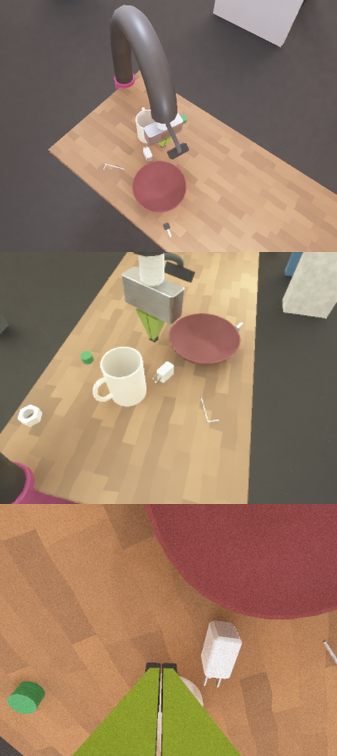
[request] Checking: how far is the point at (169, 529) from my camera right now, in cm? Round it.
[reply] 15cm
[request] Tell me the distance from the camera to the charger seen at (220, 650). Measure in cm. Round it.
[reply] 19cm
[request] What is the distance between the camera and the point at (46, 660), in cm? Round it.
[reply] 24cm
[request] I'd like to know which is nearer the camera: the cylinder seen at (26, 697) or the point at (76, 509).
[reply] the point at (76, 509)
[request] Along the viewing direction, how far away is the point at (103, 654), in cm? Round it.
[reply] 23cm
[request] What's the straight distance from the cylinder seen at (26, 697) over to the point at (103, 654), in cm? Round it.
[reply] 9cm
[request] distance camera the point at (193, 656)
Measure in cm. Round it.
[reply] 23cm
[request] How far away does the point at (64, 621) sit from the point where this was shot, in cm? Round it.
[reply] 22cm
